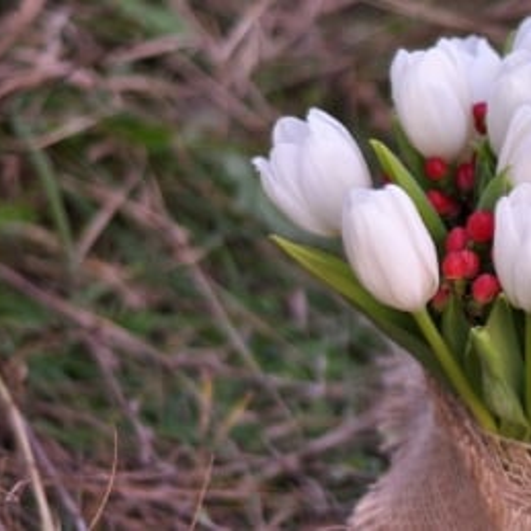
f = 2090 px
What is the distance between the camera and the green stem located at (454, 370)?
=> 923 mm
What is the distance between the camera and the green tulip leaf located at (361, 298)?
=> 940 mm
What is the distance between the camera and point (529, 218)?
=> 862 mm
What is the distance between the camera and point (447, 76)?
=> 944 mm
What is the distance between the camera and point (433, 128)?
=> 941 mm
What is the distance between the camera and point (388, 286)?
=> 884 mm
